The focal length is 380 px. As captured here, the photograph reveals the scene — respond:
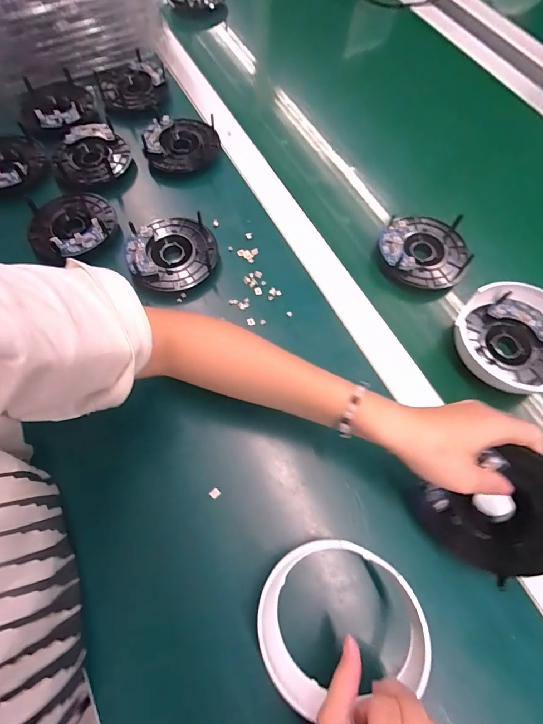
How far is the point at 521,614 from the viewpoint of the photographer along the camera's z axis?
0.31 metres

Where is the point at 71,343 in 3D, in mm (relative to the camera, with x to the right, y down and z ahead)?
(-121, -11, 219)

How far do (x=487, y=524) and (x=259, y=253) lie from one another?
346 mm

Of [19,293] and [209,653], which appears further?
[209,653]

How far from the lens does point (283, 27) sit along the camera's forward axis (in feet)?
3.29

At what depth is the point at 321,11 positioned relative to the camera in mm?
871

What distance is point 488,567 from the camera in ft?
0.96

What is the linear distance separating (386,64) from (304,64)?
0.23 m

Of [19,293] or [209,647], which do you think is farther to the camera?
[209,647]

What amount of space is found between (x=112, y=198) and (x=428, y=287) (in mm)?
401

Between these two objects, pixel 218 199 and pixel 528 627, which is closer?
pixel 528 627

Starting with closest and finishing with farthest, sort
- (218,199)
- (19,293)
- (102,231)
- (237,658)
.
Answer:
(19,293), (237,658), (102,231), (218,199)

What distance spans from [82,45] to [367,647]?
0.79m

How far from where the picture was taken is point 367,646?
0.985 ft

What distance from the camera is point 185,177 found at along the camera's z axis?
496mm

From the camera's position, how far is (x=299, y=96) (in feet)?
3.54

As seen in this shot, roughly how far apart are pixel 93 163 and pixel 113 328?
0.36 m

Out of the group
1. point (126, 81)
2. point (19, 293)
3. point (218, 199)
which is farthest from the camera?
point (126, 81)

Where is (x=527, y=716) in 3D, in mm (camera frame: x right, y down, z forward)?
(195, 272, 295)

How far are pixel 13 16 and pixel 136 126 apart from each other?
0.20 m

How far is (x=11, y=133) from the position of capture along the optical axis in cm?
50.3

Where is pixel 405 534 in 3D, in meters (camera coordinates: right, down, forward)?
(0.112, 0.147, 0.324)

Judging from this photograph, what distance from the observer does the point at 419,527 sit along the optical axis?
0.32 m
